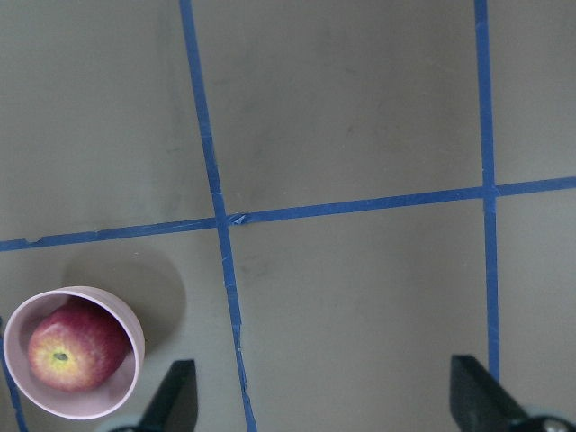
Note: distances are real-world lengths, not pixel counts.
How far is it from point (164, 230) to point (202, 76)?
0.142m

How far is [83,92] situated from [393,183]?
0.923 feet

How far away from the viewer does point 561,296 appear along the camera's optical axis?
373mm

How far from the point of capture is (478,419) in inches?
4.89

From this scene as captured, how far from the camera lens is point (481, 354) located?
15.29 inches

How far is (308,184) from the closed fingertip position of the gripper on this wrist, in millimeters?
224

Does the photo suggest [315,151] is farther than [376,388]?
No

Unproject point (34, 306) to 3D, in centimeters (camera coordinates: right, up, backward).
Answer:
(-22.2, -7.8, -36.3)

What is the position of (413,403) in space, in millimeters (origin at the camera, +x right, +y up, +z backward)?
(120, -179, -402)

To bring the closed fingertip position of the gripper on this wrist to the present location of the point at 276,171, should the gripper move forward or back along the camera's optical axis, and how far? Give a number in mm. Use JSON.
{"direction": "forward", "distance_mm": 206}

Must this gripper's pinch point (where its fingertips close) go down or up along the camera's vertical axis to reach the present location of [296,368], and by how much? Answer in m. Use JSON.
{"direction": "down", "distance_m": 0.088}

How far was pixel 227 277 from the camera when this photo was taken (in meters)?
0.389

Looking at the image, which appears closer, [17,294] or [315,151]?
[315,151]

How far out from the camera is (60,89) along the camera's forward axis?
0.364 metres

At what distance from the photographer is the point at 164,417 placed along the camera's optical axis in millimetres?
111

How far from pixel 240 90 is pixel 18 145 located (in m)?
0.209

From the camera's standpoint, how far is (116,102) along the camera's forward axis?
0.363 metres

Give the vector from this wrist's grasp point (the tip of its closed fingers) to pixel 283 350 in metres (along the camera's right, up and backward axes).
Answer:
(-0.018, -0.070, -0.239)

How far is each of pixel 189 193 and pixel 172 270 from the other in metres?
0.075

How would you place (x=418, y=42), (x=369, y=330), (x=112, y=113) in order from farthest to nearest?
(x=369, y=330), (x=112, y=113), (x=418, y=42)

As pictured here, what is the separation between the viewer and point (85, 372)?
34.2cm

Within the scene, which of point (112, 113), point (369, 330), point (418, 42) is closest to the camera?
point (418, 42)

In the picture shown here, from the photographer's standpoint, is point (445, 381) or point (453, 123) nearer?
point (453, 123)

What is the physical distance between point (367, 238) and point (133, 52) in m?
0.258

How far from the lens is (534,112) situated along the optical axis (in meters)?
0.344

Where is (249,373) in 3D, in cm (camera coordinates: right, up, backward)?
(-3.8, -15.3, -40.8)

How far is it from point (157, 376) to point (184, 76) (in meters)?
0.288
